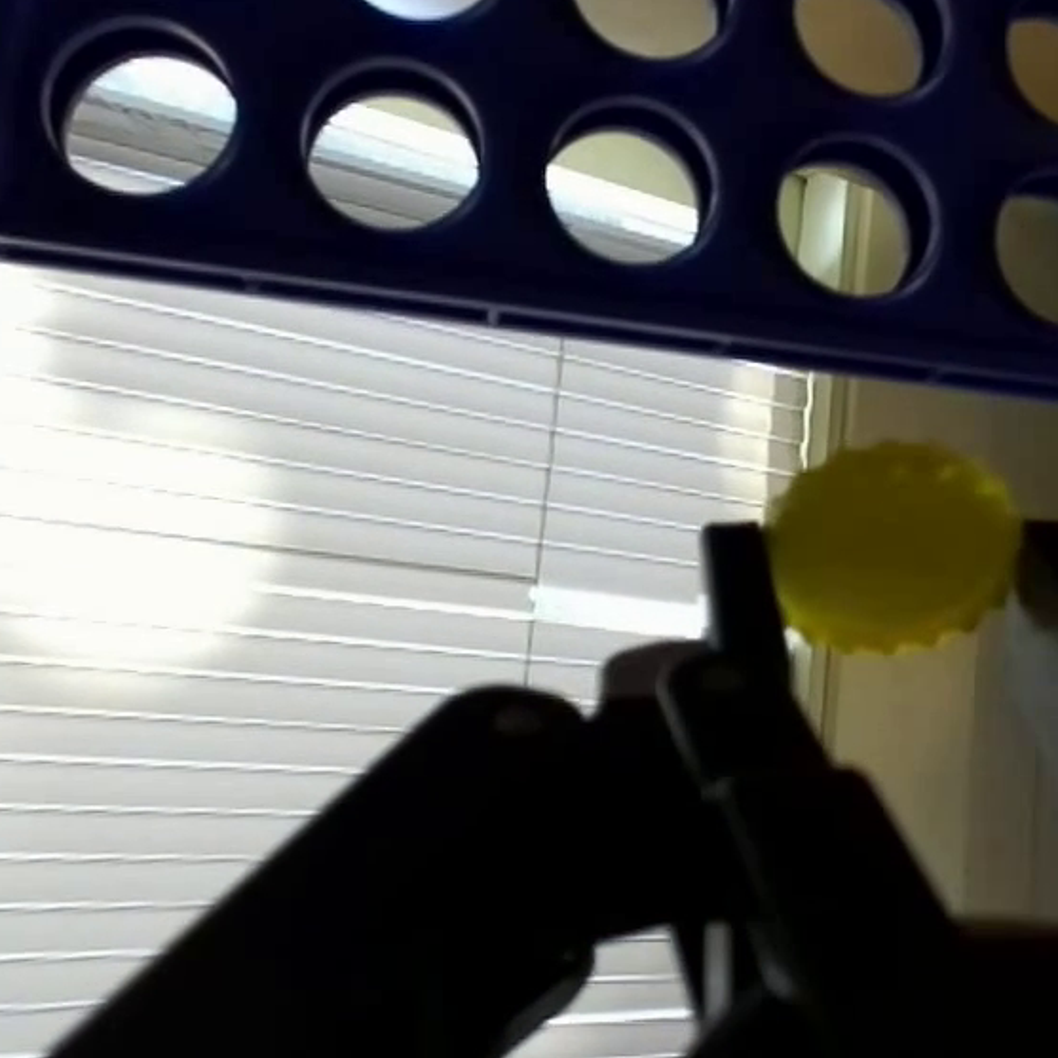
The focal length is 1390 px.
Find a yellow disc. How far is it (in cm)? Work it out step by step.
Location: (897, 519)
Endpoints: (879, 445), (914, 648)
Size in the image = sqrt((914 - 879)^2 + (648 - 445)^2) = 206 px
True size ≈ 2.4 cm
Depth = focal length * true size / size in the image = 1390 * 2.4 / 206 = 16.2 cm
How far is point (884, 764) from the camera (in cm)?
83.8
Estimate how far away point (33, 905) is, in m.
0.610
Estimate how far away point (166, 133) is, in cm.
64.4
